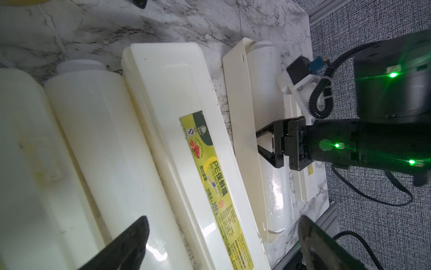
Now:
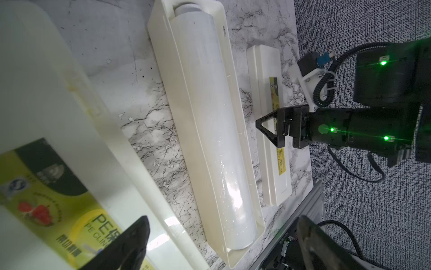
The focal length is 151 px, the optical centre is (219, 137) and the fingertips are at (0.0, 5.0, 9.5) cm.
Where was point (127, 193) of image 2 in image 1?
[226, 152]
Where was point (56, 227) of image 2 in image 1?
[200, 159]
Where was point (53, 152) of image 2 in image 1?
[204, 119]
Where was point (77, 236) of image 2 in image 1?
[206, 169]
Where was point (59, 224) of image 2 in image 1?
[201, 159]
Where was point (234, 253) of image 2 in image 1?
[271, 234]
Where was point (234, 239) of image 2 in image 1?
[273, 221]
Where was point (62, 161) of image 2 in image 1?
[206, 125]
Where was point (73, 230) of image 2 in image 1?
[205, 165]
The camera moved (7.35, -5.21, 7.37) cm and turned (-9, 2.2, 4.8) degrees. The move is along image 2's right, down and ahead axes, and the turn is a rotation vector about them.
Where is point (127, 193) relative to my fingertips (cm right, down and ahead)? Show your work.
In image 1: (226, 152)
Lens distortion: small
Without the rotation = (226, 152) rotated by (9, -2.2, -4.8) degrees = (220, 128)
Parallax in x = 220 - 127 = 93 px
Pixels from centre = 220 - 219 = 1 px
Depth = (focal length · move right - pixels from centre · move ahead) / parallax = (151 · 7.35 - 1 · 7.37) / 93 = (1109.85 - 7.37) / 93 = 1102.48 / 93 = 11.9 cm
Right of the camera ≈ -7.4 cm
Down from the camera ≈ 4.1 cm
Offset = (right, down, depth) - fingertips = (-7.4, 4.1, 11.9) - (0.0, 5.0, 9.5) = (-7.4, -0.9, 2.4) cm
Between the fingers? no
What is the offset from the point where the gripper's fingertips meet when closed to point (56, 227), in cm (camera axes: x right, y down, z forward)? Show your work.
In image 1: (200, 159)
Lens distortion: small
Without the rotation = (200, 159) rotated by (9, -2.2, -4.8) degrees = (195, 137)
Parallax in x = 195 - 56 = 139 px
Pixels from centre = 195 - 219 = -24 px
Depth = (focal length · move right - pixels from centre · move ahead) / parallax = (151 · 7.35 - (-24) · 7.37) / 139 = (1109.85 - (-176.88)) / 139 = 1286.73 / 139 = 9.3 cm
Right of the camera ≈ -10.1 cm
Down from the camera ≈ 5.2 cm
Offset = (right, down, depth) - fingertips = (-10.1, 5.2, 9.3) - (0.0, 5.0, 9.5) = (-10.1, 0.2, -0.2) cm
Between the fingers? no
